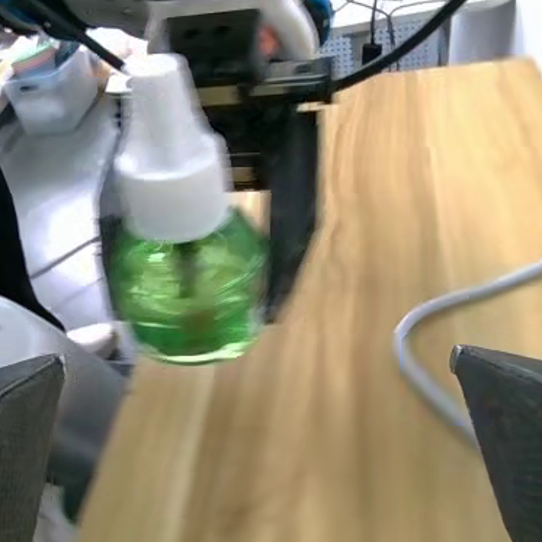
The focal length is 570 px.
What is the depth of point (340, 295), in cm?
36.1
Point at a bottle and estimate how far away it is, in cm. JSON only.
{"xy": [189, 257], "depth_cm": 14.9}
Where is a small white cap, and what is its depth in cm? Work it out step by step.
Position in the image: (170, 164)
Edge pixels: (158, 55), (180, 241)
Span in pixels = sqrt((180 - 158)^2 + (241 - 55)^2) = 187 px
Physical span ≈ 4.4 cm
Distance = focal length * physical span / span in pixels = 570 * 4.4 / 187 = 13.4 cm
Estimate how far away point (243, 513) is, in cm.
27.6
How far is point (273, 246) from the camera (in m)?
0.173
